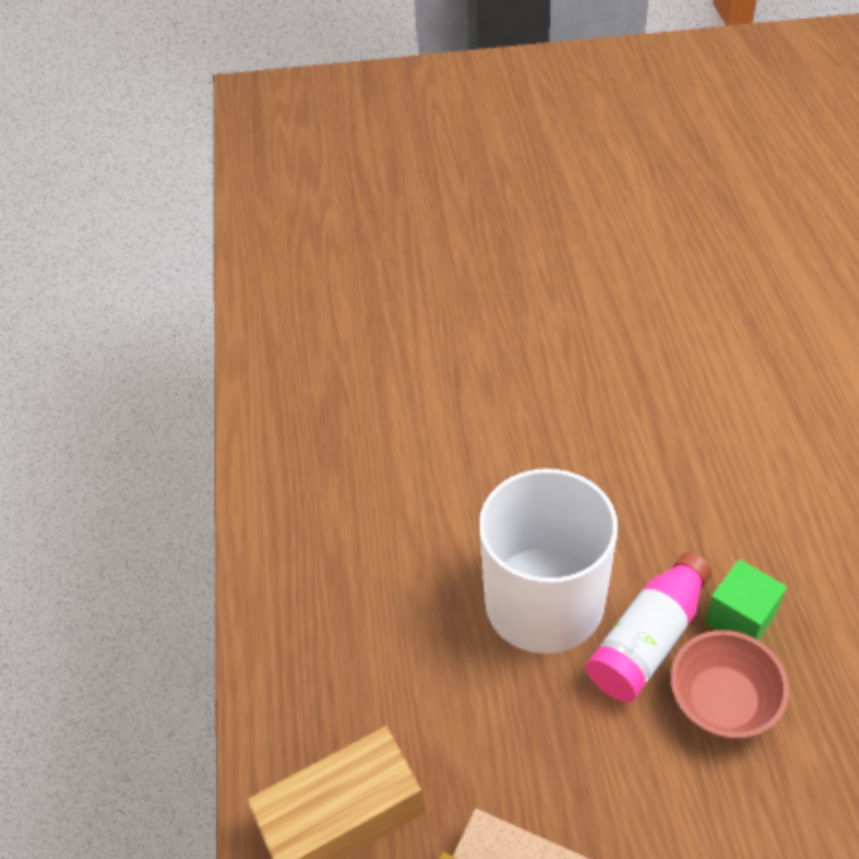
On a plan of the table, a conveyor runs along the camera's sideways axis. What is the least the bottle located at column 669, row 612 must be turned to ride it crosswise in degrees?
43
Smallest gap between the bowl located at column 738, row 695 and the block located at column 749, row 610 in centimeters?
0.7
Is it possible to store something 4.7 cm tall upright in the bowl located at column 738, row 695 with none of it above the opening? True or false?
false
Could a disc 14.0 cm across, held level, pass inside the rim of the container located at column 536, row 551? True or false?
false
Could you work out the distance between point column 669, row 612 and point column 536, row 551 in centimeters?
13.7
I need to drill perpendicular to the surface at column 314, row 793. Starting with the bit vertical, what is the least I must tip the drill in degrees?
0
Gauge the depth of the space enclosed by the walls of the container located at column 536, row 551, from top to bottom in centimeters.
10.5
